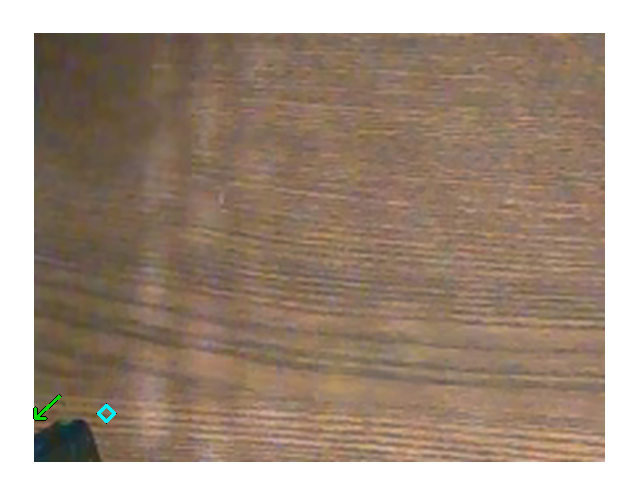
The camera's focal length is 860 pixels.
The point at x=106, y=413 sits 12.4 inches from the camera.
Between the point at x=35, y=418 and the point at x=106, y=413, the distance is 1.0 inches.
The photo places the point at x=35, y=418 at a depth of 12.7 inches.
